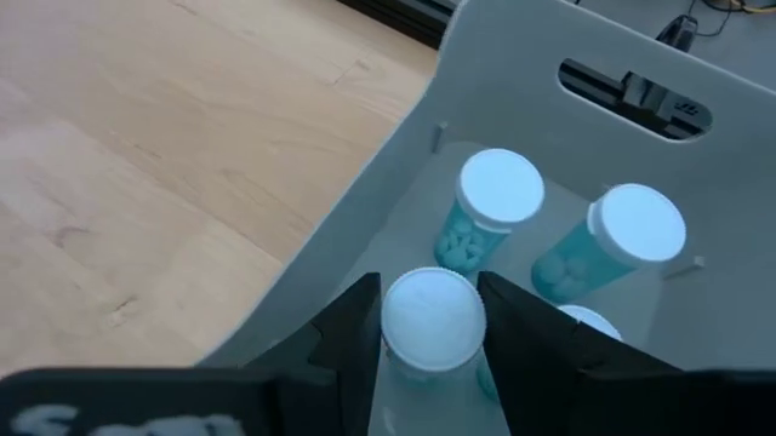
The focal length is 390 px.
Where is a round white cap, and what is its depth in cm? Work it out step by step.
Position in the image: (432, 321)
Edge pixels: (433, 268), (433, 371)
Size in pixels = 371 - 268 = 103 px
Real size ≈ 2.5 cm
Depth = focal length · real size / size in pixels = 390 · 2.5 / 103 = 9.5 cm
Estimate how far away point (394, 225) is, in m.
0.181
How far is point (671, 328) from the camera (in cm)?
15.5
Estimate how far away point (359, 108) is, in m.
0.212
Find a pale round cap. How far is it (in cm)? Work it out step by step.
Position in the image: (634, 217)
Edge pixels: (610, 190), (665, 260)
Size in pixels = √((665 - 610)² + (260 - 190)²) = 89 px
Real size ≈ 2.6 cm
Depth = focal length · real size / size in pixels = 390 · 2.6 / 89 = 11.4 cm
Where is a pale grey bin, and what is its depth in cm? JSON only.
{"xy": [694, 315], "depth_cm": 14.6}
